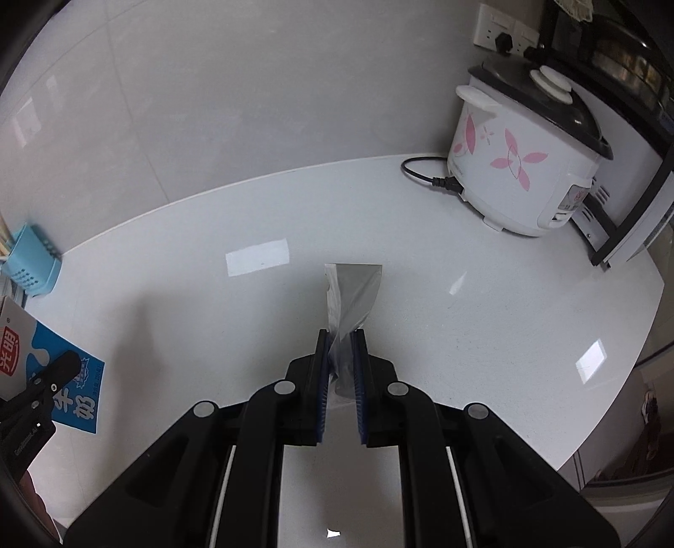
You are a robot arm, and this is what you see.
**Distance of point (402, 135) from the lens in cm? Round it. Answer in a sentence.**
The depth of point (402, 135) is 40 cm.

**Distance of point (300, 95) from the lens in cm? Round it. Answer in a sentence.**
The depth of point (300, 95) is 29 cm.

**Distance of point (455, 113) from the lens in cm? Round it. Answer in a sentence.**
The depth of point (455, 113) is 37 cm.

